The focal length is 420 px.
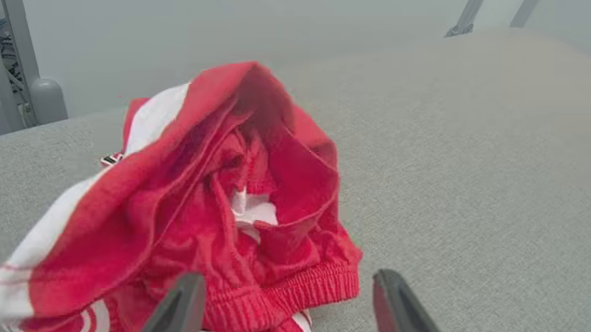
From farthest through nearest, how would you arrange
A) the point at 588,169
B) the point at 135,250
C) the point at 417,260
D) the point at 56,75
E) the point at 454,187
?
1. the point at 56,75
2. the point at 588,169
3. the point at 454,187
4. the point at 417,260
5. the point at 135,250

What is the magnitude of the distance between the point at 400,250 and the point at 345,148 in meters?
0.10

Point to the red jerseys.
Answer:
(215,247)

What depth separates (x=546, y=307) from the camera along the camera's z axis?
0.26m

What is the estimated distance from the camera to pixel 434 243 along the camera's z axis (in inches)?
10.88

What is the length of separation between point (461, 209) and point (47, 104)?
19.91 inches

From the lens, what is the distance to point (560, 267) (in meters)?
0.29

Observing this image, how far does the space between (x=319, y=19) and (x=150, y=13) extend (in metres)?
0.28

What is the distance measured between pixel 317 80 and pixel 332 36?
39.3cm

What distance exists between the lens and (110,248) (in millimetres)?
132

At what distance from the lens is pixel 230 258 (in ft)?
0.45

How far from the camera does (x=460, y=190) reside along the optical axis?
1.050 ft

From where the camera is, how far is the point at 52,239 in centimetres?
12.3

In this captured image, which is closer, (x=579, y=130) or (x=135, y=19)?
(x=579, y=130)

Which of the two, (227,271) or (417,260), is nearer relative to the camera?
(227,271)

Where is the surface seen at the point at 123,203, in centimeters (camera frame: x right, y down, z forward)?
(-5.6, 1.2, 13.2)

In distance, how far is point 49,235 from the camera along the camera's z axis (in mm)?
123

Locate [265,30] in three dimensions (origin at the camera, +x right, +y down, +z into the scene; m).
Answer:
(-0.047, -0.206, 0.666)
